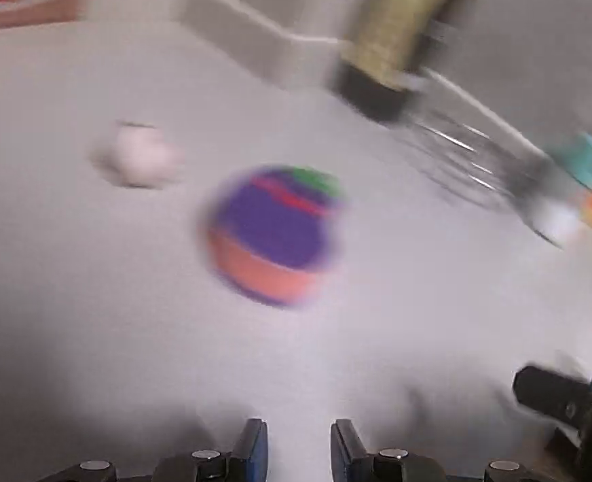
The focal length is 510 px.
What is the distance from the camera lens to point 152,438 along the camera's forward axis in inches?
7.57

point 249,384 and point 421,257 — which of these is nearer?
point 249,384

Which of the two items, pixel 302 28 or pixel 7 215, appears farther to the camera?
pixel 302 28

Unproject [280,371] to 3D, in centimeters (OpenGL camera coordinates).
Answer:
(-0.8, -6.4, -24.4)

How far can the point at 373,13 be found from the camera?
0.502 metres

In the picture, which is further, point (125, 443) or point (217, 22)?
point (217, 22)

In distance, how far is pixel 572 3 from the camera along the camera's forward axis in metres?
0.456

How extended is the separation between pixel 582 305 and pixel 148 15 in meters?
0.566

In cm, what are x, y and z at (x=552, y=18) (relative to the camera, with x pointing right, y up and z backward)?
(27.8, 25.4, -47.3)

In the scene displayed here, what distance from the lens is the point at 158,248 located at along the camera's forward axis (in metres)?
0.279

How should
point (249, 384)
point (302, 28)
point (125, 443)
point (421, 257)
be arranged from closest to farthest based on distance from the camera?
point (125, 443) → point (249, 384) → point (421, 257) → point (302, 28)

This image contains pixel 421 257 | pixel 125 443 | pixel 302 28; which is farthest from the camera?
pixel 302 28

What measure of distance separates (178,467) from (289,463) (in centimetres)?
13.0

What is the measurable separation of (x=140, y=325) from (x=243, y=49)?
0.382m

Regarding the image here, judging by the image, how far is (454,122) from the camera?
58.8 centimetres

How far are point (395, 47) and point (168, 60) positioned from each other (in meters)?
0.228

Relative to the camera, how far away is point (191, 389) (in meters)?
0.218

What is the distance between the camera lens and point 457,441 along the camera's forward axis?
249 mm

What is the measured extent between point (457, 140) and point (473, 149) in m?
0.027

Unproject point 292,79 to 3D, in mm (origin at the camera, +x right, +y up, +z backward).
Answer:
(-4, 170, -515)

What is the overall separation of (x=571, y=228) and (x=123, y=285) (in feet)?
1.463

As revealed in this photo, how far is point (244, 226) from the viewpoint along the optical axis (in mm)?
270

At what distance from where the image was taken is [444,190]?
47.6 cm
